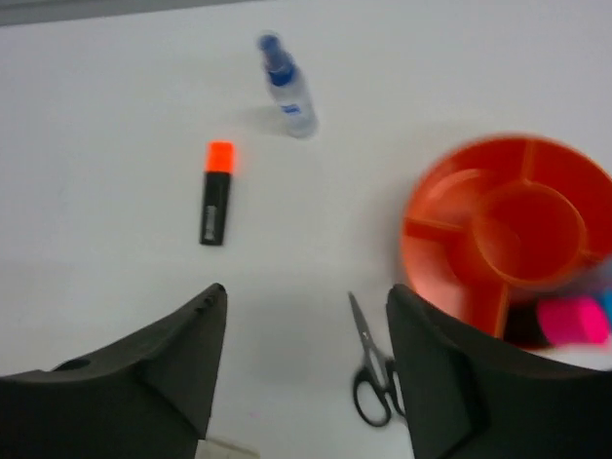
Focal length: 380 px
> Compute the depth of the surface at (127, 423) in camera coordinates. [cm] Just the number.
6.8
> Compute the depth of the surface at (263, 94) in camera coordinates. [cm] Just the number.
40.6
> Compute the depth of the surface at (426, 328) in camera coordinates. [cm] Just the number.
9.8
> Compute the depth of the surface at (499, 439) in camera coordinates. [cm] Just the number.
6.2
